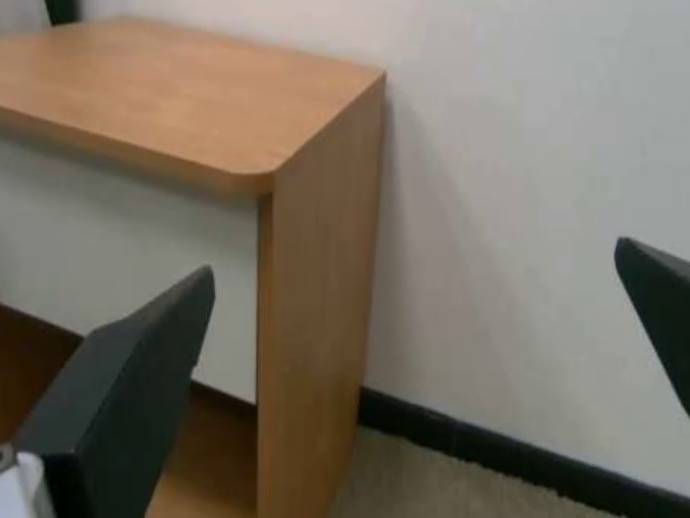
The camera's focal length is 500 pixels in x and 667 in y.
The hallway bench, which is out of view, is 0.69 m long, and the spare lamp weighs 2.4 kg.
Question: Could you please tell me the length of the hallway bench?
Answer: The hallway bench is 0.69 m long.

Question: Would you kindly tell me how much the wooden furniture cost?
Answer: I'm sorry, but I can't tell its price from the photo.

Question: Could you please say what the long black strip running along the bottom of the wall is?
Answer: A baseboard

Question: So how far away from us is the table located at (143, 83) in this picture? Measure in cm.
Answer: 48.2 cm.

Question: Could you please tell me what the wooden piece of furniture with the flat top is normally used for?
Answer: Holding or storing things

